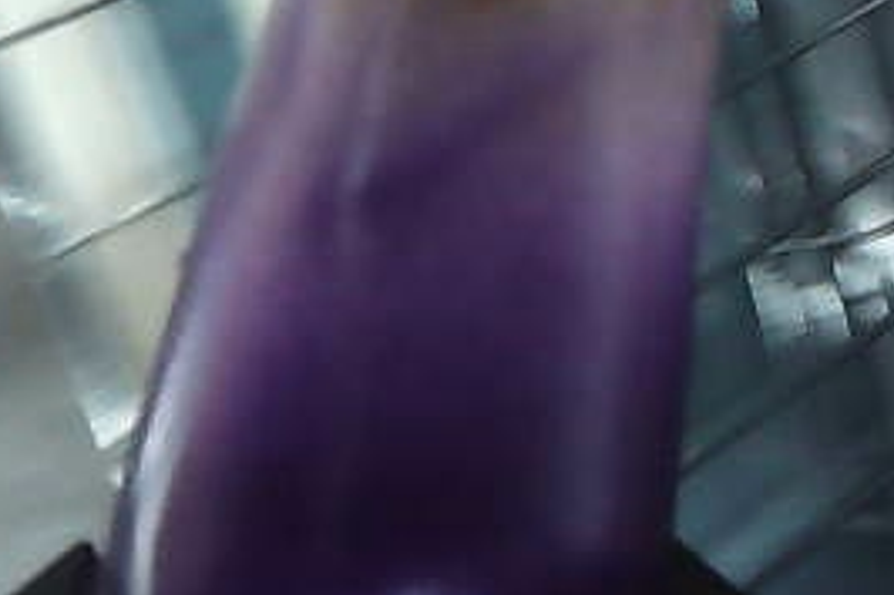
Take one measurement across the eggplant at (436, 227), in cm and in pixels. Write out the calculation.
Real span ≈ 3.0 cm
Edges: (205, 206), (690, 251)
Span in pixels = √((690 − 205)² + (251 − 206)²) = 487 px
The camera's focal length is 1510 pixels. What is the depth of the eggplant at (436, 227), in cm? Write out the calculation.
Depth = focal length × real span ÷ span in pixels = 1510 × 3.0 ÷ 487 = 9.3 cm
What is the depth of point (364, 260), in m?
0.088
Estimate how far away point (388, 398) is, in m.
0.087
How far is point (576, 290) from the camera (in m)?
0.089
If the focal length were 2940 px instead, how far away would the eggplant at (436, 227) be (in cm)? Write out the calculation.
Depth = focal length × real span ÷ span in pixels = 2940 × 3.0 ÷ 487 = 18.1 cm
